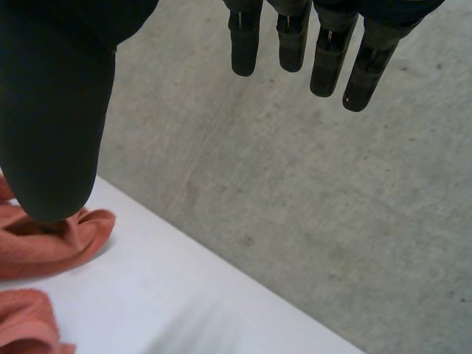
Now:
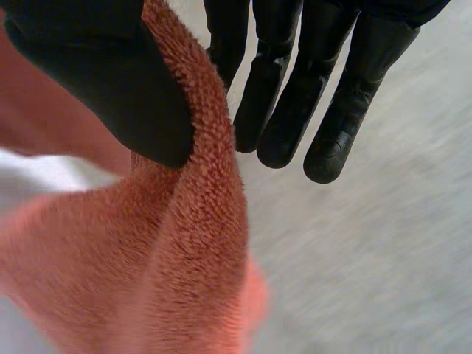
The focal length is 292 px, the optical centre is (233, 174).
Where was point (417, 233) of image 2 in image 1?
[427, 110]
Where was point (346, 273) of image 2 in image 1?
[368, 165]
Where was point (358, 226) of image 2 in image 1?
[370, 120]
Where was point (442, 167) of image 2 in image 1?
[442, 39]
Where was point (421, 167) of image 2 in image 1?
[420, 46]
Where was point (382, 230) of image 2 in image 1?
[393, 117]
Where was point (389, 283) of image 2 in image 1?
[409, 162]
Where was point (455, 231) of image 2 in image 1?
[463, 97]
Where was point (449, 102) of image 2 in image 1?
out of view
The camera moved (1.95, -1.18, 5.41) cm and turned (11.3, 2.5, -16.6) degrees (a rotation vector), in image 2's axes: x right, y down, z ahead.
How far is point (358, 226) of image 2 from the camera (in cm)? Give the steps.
In image 1: (370, 120)
Lens distortion: small
Without the rotation = (370, 120) rotated by (-11.3, -2.5, 16.6) degrees = (356, 216)
Parallax in y = 216 - 226 = -10 px
Pixels from centre = 216 - 174 = 42 px
Depth = (focal length * move down - pixels from centre * move ahead) / parallax = (292 * (-1.18) - 42 * 5.41) / (-10) = (-344.56 - 227.22) / (-10) = -571.78 / (-10) = 57.2 cm
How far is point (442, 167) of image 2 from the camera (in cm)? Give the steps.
In image 1: (442, 39)
Lens distortion: small
Without the rotation = (442, 39) rotated by (-11.3, -2.5, 16.6) degrees = (434, 163)
Parallax in x = 434 - 442 = -8 px, too small to triangulate
Depth ~ 56.3 cm
